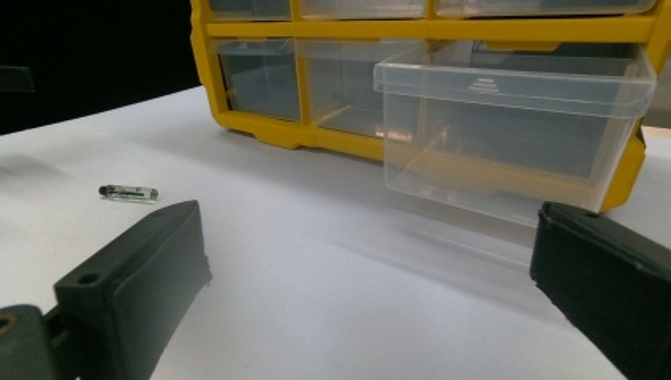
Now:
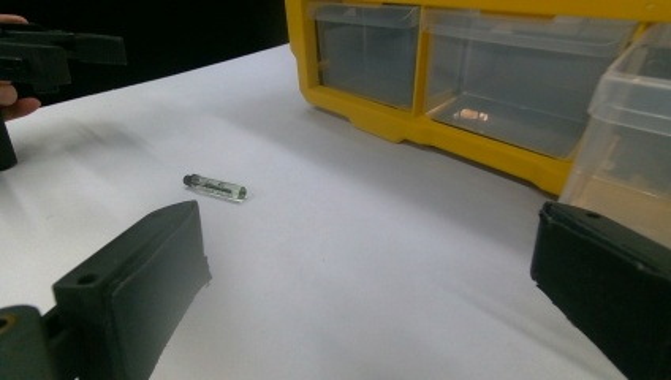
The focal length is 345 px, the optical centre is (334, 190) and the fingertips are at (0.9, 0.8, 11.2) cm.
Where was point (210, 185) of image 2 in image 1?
[126, 192]
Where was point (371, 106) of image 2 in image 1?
[270, 122]
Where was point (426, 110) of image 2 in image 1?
[313, 119]
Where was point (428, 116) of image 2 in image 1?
[314, 124]
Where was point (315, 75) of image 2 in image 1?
[224, 102]
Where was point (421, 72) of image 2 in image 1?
[304, 89]
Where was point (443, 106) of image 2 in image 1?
[329, 117]
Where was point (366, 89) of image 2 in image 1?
[266, 109]
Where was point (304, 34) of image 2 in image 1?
[210, 66]
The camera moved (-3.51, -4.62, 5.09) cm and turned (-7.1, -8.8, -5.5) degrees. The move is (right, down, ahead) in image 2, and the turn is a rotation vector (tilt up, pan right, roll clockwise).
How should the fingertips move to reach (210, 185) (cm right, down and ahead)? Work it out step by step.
In image 1: (126, 192)
Lens distortion: small
Corrected for the turn = (126, 192) rotated by (7.1, 8.8, 5.5) degrees = (194, 134)
Disparity in y = 134 - 185 = -51 px
Pixels from centre = 134 - 190 = -56 px
Depth = (focal length * move down - pixels from centre * move ahead) / disparity = (345 * (-4.62) - (-56) * 5.09) / (-51) = (-1593.9 - (-285.04)) / (-51) = -1308.86 / (-51) = 25.7 cm
Right of the camera = (x - centre x) * depth / focal length = (210 - 334) * 25.7 / 345 = -9.2 cm
Down from the camera = (y - centre y) * depth / focal length = (185 - 190) * 25.7 / 345 = -0.4 cm
From the fingertips = (right, down, depth) - fingertips = (-9.2, -0.4, 25.7) - (0.9, 0.8, 11.2) = (-10.1, -1.2, 14.5) cm
Between the fingers? no
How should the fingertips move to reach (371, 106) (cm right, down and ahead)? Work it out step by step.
In image 1: (270, 122)
Lens distortion: small
Corrected for the turn = (270, 122) rotated by (7.1, 8.8, 5.5) degrees = (331, 74)
Disparity in x = 331 - 371 = -40 px
Pixels from centre = 331 - 334 = -3 px
Depth = (focal length * move right - pixels from centre * move ahead) / disparity = (345 * (-3.51) - (-3) * 5.09) / (-40) = (-1210.95 - (-15.27)) / (-40) = -1195.68 / (-40) = 29.9 cm
Right of the camera = (x - centre x) * depth / focal length = (371 - 334) * 29.9 / 345 = 3.2 cm
Down from the camera = (y - centre y) * depth / focal length = (106 - 190) * 29.9 / 345 = -7.3 cm
From the fingertips = (right, down, depth) - fingertips = (3.2, -7.3, 29.9) - (0.9, 0.8, 11.2) = (2.3, -8.1, 18.7) cm
Between the fingers? no
